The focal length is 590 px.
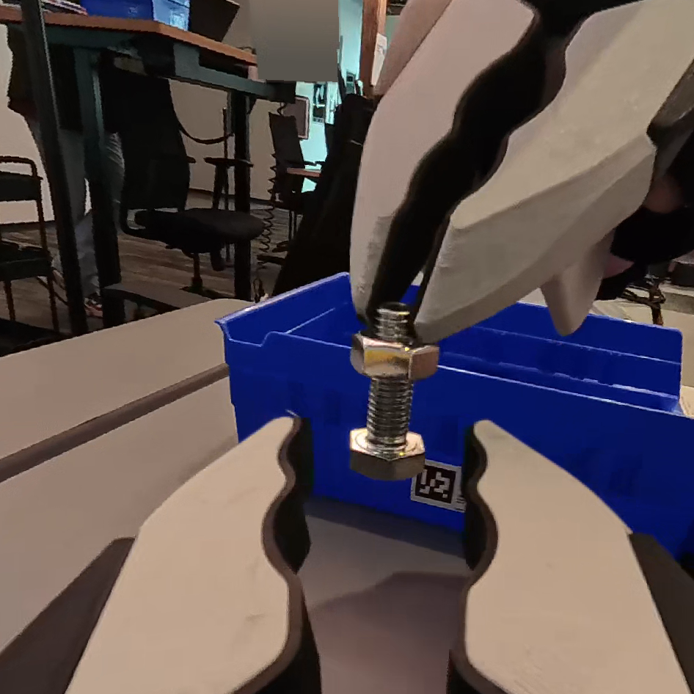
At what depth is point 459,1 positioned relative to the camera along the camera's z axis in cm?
16.6

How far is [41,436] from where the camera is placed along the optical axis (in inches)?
16.38

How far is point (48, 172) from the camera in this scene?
6.175 ft

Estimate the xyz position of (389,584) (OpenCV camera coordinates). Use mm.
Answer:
(22, 125, 287)

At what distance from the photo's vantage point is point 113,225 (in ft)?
8.372

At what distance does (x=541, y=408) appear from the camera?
11.47 inches

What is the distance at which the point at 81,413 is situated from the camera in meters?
0.457

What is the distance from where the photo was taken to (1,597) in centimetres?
26.1

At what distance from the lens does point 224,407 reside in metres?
0.488

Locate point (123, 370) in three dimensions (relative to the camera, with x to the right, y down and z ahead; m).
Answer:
(-0.197, 0.030, 0.550)

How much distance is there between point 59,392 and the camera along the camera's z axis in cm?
49.4
